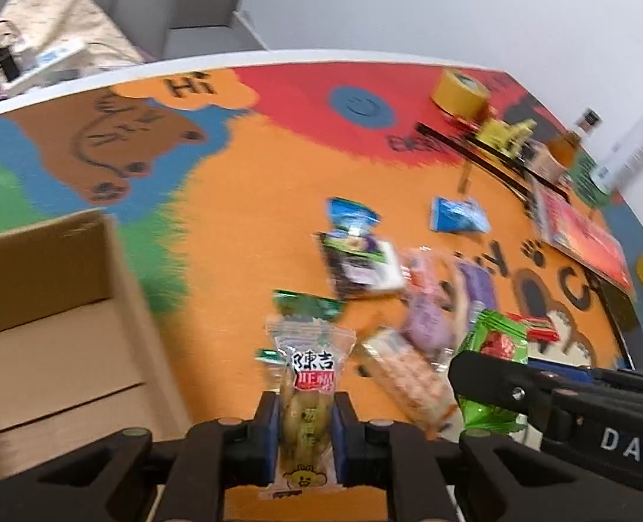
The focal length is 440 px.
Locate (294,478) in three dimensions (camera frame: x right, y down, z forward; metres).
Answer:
(-0.008, 0.070, 0.130)

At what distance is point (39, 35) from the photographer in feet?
2.259

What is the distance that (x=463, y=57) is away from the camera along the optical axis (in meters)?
1.032

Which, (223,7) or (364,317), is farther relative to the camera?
(223,7)

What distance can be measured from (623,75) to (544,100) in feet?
0.699

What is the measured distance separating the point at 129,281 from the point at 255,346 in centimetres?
13.5

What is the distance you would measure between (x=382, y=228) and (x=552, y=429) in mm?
347

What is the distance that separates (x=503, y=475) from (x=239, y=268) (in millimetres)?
311

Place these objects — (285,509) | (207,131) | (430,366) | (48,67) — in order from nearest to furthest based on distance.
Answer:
(285,509), (430,366), (207,131), (48,67)

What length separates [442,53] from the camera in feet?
3.551

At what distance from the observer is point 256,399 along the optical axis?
12.01 inches

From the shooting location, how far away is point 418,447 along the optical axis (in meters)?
0.089

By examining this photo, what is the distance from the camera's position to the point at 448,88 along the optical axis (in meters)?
0.617

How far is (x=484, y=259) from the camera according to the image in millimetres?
475

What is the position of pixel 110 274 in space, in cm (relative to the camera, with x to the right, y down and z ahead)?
(-14.3, 0.7, 27.5)

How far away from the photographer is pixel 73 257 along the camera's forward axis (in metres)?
0.245

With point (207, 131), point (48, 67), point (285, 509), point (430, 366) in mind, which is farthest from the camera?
point (48, 67)

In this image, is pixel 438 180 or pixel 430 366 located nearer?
pixel 430 366

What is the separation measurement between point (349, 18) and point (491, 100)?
817 mm

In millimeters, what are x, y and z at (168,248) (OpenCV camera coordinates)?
(-127, -12, 351)

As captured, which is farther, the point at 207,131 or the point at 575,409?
the point at 207,131

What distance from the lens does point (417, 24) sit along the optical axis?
1117 mm

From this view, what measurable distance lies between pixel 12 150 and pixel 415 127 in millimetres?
494
